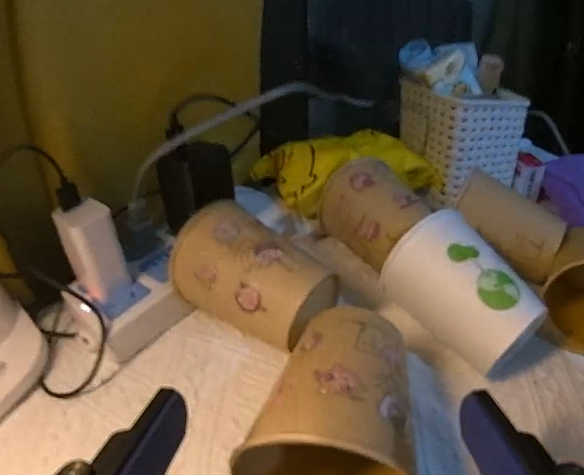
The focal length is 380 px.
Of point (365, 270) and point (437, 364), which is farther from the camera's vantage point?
point (365, 270)

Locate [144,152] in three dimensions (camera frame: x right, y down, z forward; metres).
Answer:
(-0.106, -0.064, 0.254)

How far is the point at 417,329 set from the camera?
0.725 feet

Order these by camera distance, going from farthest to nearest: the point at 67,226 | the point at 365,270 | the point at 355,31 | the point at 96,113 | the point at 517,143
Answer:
the point at 355,31, the point at 517,143, the point at 365,270, the point at 96,113, the point at 67,226

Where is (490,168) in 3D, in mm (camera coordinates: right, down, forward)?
(183, -71, 316)

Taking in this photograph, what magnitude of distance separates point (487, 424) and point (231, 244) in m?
0.16

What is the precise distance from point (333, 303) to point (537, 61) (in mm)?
939

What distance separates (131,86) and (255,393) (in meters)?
0.21

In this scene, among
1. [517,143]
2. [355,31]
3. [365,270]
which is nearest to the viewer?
[365,270]

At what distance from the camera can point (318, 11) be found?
335 millimetres

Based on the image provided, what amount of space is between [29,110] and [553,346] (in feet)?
1.24

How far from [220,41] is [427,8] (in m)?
0.36

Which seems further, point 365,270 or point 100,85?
point 365,270

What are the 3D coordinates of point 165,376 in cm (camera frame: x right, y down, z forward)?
(-7.5, 7.9, 20.1)

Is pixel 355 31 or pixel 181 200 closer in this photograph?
pixel 181 200

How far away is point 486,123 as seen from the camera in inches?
11.29

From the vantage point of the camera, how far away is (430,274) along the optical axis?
187mm

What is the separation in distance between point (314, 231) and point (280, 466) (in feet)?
0.61

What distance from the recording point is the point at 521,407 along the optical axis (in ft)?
0.54

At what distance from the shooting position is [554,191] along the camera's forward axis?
31.1 centimetres

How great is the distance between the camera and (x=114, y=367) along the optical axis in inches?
8.14

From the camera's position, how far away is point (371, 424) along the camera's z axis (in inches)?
4.18

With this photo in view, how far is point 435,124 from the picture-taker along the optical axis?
306 millimetres
